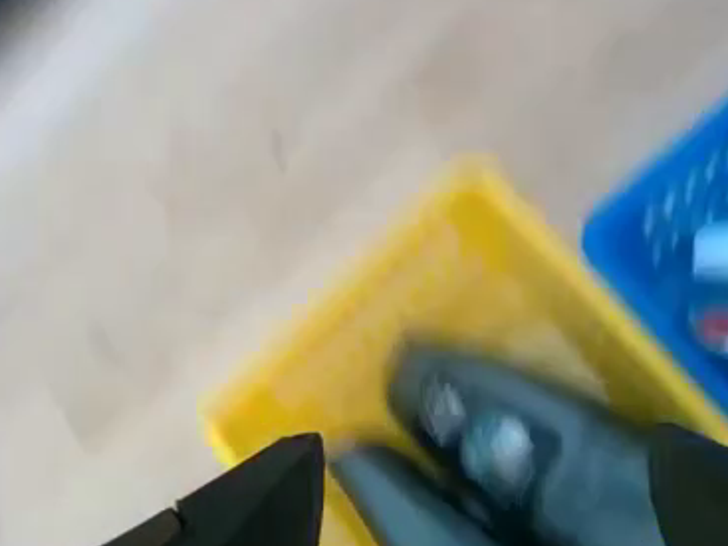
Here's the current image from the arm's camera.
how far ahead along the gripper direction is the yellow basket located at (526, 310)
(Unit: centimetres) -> I'd say 10.7 cm.
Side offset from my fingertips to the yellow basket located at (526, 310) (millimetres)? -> Maybe 24 mm to the right.
